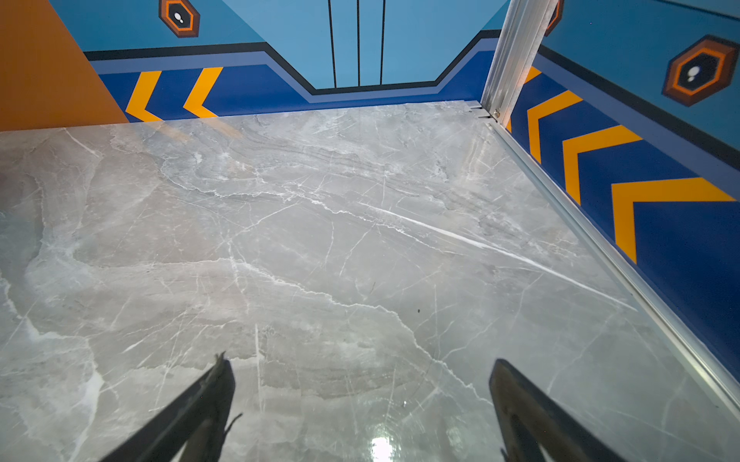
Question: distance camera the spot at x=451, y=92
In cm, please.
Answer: It's about 44.2 centimeters away.

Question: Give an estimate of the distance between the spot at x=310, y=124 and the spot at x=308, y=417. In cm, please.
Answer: My estimate is 32.4 centimeters.

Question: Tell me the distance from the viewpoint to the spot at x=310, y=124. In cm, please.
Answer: I'd say 36.8 centimeters.

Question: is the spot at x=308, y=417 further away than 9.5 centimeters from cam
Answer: yep

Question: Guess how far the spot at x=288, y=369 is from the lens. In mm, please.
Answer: That's 168 millimeters.

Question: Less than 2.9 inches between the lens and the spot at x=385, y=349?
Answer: nope

